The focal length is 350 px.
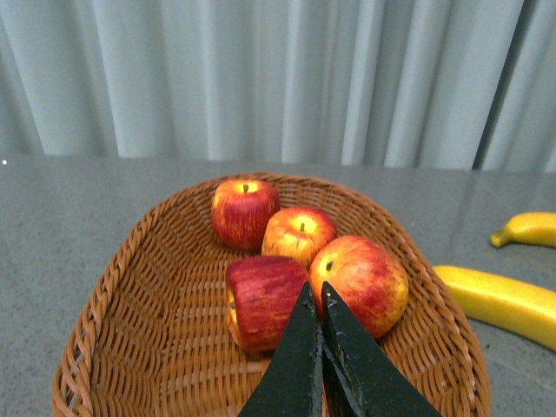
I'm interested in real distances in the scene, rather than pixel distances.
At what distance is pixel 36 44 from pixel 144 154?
226 mm

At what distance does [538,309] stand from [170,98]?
588 millimetres

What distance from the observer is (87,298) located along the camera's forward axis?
31.5 cm

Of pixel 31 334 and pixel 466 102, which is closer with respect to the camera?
pixel 31 334

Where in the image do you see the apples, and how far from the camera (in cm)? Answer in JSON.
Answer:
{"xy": [265, 300], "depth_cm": 22.5}

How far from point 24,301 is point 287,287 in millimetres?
250

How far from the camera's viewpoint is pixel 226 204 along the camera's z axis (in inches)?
12.80

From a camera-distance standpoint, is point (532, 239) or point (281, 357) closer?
point (281, 357)

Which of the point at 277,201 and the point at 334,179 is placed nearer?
the point at 277,201

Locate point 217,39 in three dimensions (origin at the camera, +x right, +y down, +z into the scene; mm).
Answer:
(-93, -269, 534)

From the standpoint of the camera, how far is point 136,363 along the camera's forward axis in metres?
0.22

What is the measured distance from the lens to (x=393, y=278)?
0.23 meters

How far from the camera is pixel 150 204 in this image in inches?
18.73

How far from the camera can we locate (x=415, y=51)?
0.54 metres

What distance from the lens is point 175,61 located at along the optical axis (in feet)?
1.89

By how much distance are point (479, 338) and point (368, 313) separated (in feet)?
0.43

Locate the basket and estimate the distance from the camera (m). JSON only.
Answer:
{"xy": [131, 296], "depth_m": 0.251}

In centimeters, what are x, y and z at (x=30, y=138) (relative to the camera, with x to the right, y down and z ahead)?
(-46.0, -14.0, 64.0)

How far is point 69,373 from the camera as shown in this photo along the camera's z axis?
17.8cm
